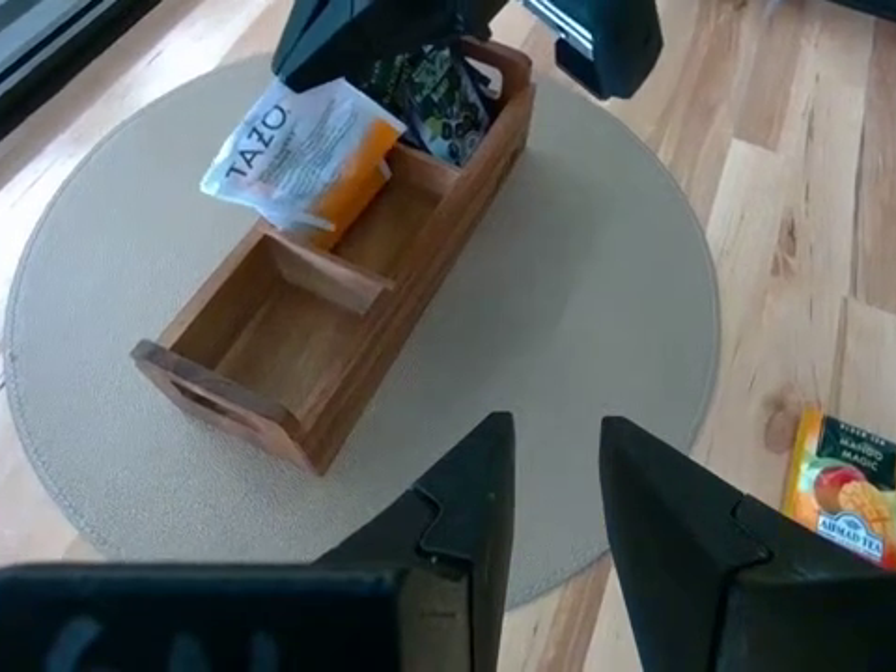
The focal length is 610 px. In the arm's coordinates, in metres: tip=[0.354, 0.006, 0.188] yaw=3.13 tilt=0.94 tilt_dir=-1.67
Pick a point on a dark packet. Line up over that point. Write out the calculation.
Dark packet: at (437, 98)
Going straight down, the gripper lands at: (488, 614)
Error right in the image: about -0.040 m
Error up in the image: about 0.242 m
Image right, in the arm's axes = (cos(yaw), sin(yaw)) = (cos(3.13), sin(3.13)) = (-1.000, 0.012)
Image up, in the arm's axes = (-sin(yaw), cos(yaw)) = (-0.012, -1.000)
Move = error right * image right + error up * image up = -0.040 * (-1.000, 0.012) + 0.242 * (-0.012, -1.000) = (0.037, -0.242) m
Goal = tip + move = (0.354, 0.006) + (0.037, -0.242) = (0.391, -0.236) m
Length of the move = sqrt(0.037^2 + (-0.242)^2) = 0.245 m
Lined up before moving (within 0.02 m)? 0.245 >= 0.02, so no
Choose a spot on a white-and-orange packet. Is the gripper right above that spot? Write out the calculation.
White-and-orange packet: at (301, 154)
Going straight down, the gripper lands at: (488, 614)
Error right in the image: about -0.093 m
Error up in the image: about 0.166 m
Image right, in the arm's axes = (cos(yaw), sin(yaw)) = (cos(3.13), sin(3.13)) = (-1.000, 0.012)
Image up, in the arm's axes = (-sin(yaw), cos(yaw)) = (-0.012, -1.000)
Move = error right * image right + error up * image up = -0.093 * (-1.000, 0.012) + 0.166 * (-0.012, -1.000) = (0.091, -0.167) m
Goal = tip + move = (0.354, 0.006) + (0.091, -0.167) = (0.445, -0.161) m
Length of the move = sqrt(0.091^2 + (-0.167)^2) = 0.190 m
Lined up (within 0.02 m)? 0.190 >= 0.02, so no
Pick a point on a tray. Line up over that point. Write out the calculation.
Tray: at (333, 280)
Going straight down, the gripper lands at: (488, 614)
Error right in the image: about -0.082 m
Error up in the image: about 0.139 m
Image right, in the arm's axes = (cos(yaw), sin(yaw)) = (cos(3.13), sin(3.13)) = (-1.000, 0.012)
Image up, in the arm's axes = (-sin(yaw), cos(yaw)) = (-0.012, -1.000)
Move = error right * image right + error up * image up = -0.082 * (-1.000, 0.012) + 0.139 * (-0.012, -1.000) = (0.080, -0.140) m
Goal = tip + move = (0.354, 0.006) + (0.080, -0.140) = (0.434, -0.134) m
Length of the move = sqrt(0.080^2 + (-0.140)^2) = 0.161 m
Lined up before moving (within 0.02 m)? 0.161 >= 0.02, so no
